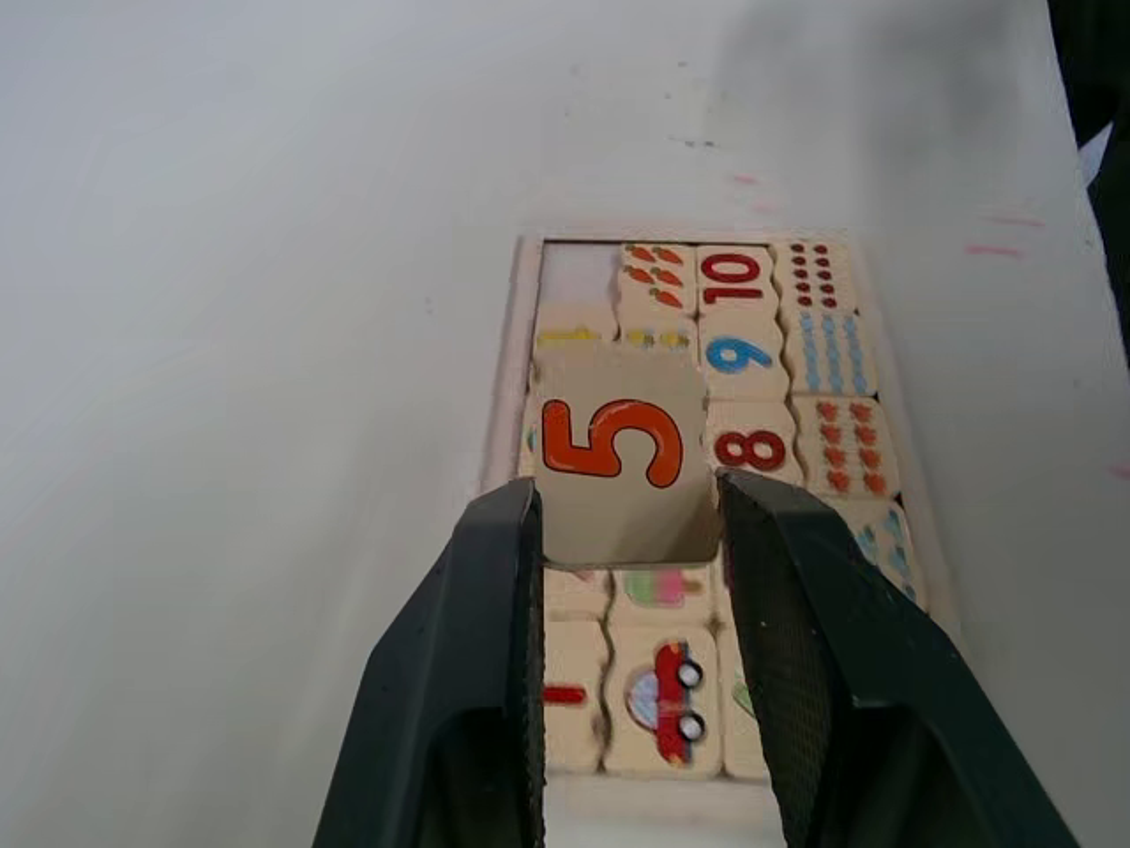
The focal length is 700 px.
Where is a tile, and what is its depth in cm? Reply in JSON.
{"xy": [661, 684], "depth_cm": 17.0}
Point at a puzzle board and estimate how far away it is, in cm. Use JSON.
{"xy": [770, 313], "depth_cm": 23.8}
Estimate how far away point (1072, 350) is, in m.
0.23
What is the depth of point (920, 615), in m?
0.07
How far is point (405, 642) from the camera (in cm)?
6.5
